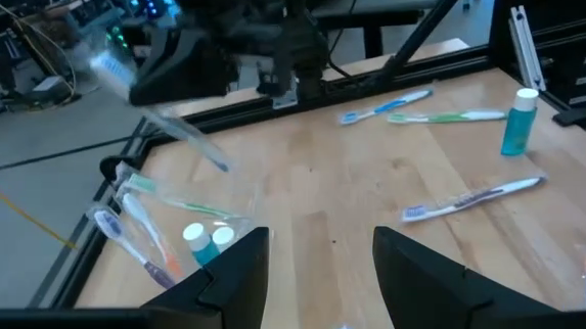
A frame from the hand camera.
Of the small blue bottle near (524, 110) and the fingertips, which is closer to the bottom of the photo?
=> The fingertips.
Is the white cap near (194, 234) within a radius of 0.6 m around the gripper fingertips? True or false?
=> True.
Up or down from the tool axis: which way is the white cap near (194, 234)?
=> Down.
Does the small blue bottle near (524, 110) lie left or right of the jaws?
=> Right.
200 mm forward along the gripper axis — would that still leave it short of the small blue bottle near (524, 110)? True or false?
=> True.
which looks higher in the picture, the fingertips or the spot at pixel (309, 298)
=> The fingertips.
